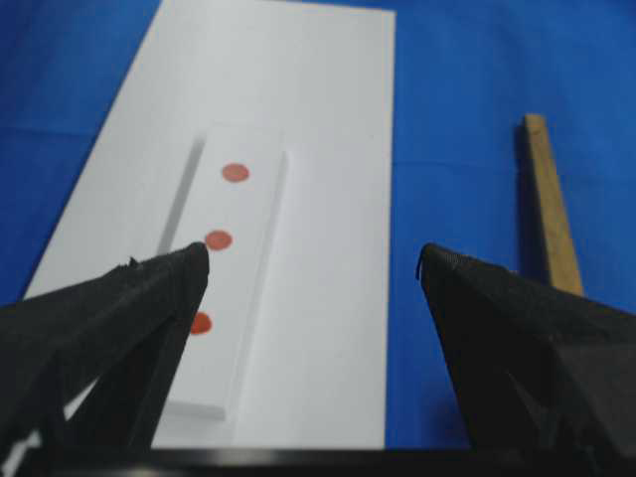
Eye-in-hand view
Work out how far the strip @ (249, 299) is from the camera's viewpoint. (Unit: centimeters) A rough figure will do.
37 cm
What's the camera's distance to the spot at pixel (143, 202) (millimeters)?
437 mm
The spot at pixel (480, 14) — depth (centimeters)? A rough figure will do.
61 cm
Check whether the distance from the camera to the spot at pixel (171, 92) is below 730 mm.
yes
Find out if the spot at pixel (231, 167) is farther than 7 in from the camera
yes
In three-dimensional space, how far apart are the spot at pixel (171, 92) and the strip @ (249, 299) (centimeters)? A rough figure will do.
23 cm
